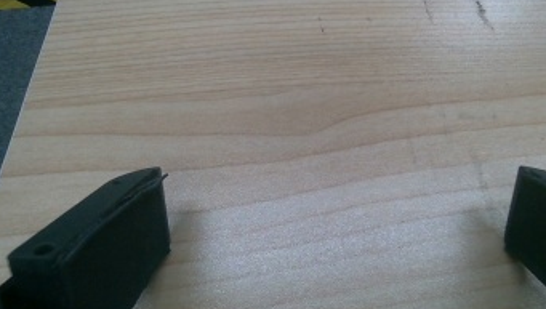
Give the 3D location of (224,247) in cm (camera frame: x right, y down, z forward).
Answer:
(-1.4, 2.7, 10.3)

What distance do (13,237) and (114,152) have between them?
0.04 meters

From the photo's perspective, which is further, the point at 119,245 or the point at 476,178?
the point at 476,178

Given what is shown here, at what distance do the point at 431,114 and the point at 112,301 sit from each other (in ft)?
0.35

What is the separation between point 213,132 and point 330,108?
0.04m

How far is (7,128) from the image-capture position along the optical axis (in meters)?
0.97

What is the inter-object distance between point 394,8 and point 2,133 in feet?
3.66

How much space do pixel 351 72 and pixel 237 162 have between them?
0.05 meters

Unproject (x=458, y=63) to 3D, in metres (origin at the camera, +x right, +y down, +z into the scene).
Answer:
(0.070, -0.034, 0.126)

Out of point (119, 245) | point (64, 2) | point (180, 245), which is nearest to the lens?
point (119, 245)

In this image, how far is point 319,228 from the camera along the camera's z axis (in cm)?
10.4

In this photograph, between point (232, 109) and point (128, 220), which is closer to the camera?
point (128, 220)

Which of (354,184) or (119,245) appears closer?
(119,245)

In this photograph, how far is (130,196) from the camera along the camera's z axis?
0.244ft

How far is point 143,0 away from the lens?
15.0 cm

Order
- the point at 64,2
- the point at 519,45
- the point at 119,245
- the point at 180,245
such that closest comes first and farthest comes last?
the point at 119,245
the point at 180,245
the point at 519,45
the point at 64,2

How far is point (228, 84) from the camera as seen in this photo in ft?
0.42

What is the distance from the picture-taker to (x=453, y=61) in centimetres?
12.6

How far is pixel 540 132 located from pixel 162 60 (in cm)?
13.8

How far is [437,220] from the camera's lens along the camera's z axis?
4.00 inches

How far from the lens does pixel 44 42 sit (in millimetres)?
144

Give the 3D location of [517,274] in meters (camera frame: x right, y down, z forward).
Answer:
(0.070, 0.034, 0.093)

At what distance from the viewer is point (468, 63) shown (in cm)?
12.5
